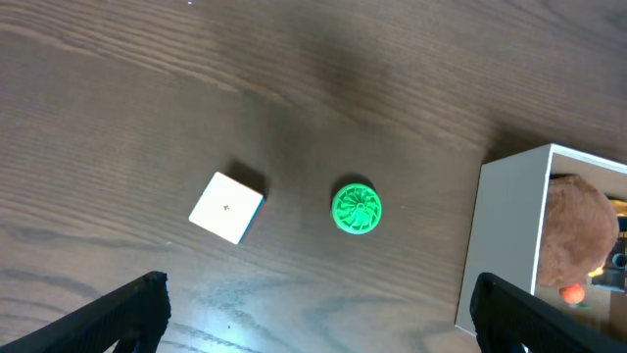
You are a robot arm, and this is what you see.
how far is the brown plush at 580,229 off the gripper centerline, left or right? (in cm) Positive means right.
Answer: 24.4
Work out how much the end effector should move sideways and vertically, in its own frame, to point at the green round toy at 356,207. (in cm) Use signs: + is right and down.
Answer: [4.2, 10.0]
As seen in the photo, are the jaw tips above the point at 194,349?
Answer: yes
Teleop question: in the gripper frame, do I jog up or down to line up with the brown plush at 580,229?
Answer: down
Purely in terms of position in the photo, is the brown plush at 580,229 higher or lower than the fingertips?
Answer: higher
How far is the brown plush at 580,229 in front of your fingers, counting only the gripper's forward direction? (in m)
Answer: 0.168
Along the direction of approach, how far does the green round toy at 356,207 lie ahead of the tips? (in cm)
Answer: 20.8
